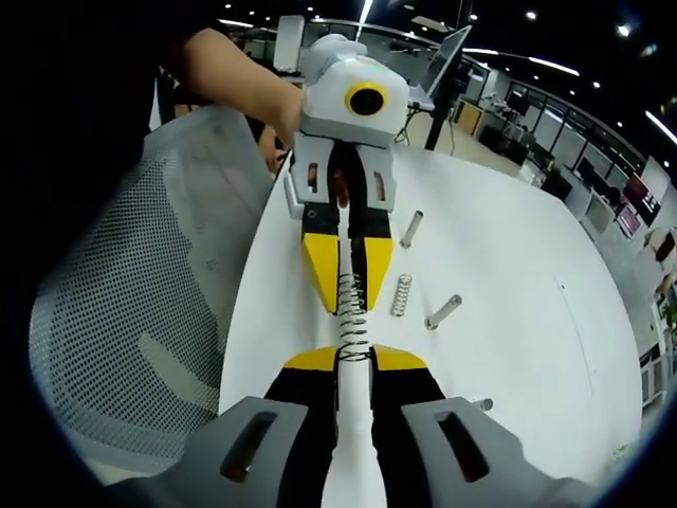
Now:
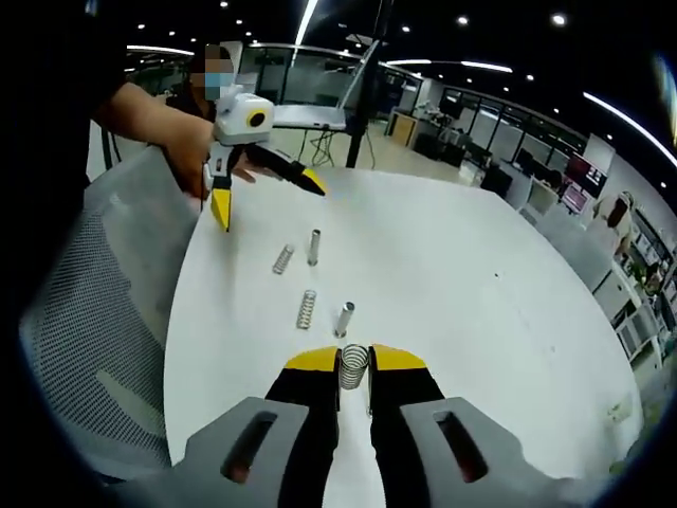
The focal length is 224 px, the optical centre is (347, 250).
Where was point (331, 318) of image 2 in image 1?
[423, 306]
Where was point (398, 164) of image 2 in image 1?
[467, 153]
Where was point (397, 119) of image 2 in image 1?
[463, 106]
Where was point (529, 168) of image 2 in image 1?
[589, 180]
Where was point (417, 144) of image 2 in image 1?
[482, 135]
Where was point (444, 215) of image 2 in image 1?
[520, 215]
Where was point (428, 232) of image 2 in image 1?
[508, 230]
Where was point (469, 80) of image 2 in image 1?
[535, 78]
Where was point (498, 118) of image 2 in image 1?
[563, 121]
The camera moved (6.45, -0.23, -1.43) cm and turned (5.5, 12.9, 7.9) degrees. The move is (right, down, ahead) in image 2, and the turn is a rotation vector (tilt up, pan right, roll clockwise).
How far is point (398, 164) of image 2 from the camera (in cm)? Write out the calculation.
Match in image 1: (467, 153)
Lens distortion: too large to triangulate
Depth ≈ 355.2 cm
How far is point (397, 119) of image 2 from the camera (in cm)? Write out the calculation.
Match in image 1: (463, 106)
Lens distortion: too large to triangulate
Depth ≈ 458.1 cm
